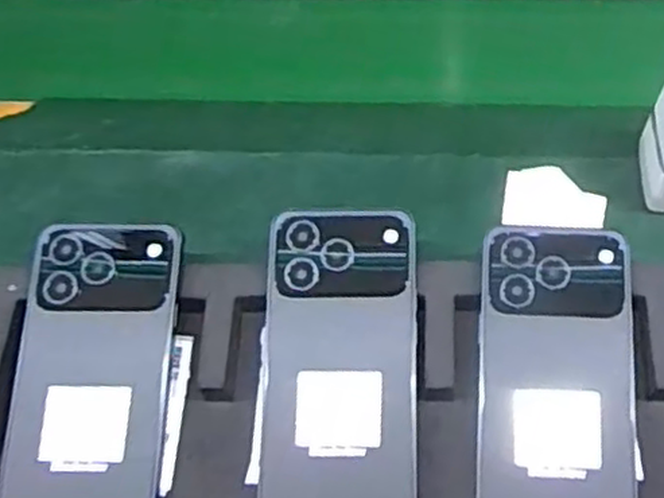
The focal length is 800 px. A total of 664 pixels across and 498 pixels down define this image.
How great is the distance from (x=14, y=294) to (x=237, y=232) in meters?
0.122

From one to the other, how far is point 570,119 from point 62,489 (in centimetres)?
34.0

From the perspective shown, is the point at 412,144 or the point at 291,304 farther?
the point at 412,144

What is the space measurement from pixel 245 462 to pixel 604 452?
176 mm

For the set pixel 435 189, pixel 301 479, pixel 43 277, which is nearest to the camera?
pixel 301 479

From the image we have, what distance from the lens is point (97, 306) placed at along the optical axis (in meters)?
0.425

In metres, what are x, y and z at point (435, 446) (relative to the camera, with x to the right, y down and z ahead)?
(0.051, 0.096, 0.389)

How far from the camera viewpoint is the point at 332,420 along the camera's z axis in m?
0.397

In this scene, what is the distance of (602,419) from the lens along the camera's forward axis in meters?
0.377

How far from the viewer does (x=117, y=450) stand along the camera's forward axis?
1.333 feet

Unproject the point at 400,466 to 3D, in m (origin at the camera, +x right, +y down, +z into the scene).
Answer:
(0.034, 0.105, 0.388)

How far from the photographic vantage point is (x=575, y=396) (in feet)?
1.258

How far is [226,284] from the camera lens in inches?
17.26

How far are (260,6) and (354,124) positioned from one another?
15.3 cm

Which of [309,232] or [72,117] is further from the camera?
[72,117]

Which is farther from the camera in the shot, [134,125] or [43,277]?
[134,125]

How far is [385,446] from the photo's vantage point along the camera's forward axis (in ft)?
1.283

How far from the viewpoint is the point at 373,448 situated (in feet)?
1.285

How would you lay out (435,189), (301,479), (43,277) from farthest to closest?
(435,189) → (43,277) → (301,479)

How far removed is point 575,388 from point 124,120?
31.7cm

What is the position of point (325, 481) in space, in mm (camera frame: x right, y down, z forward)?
(-3, 112, 390)

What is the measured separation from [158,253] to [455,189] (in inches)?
6.84

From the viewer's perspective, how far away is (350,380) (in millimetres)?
403
